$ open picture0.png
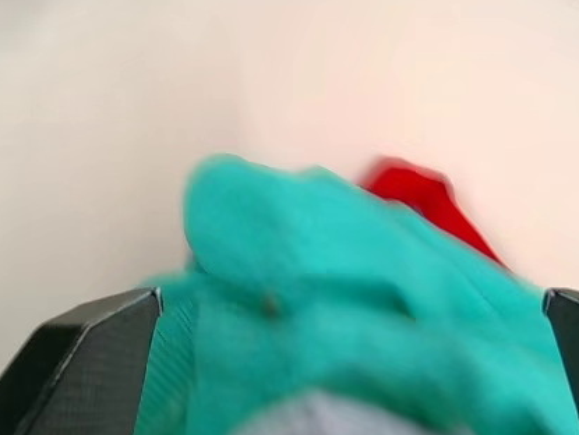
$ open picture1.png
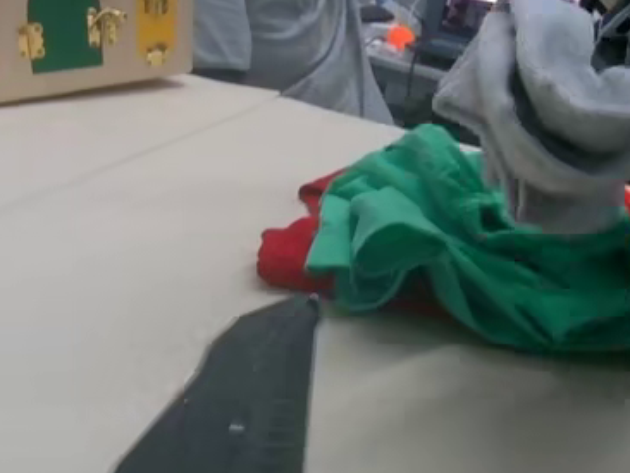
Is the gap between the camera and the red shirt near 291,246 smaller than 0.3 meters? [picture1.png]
No.
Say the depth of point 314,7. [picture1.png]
0.948 meters.
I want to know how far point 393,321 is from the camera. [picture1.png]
0.361 meters.
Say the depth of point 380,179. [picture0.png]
0.242 meters.
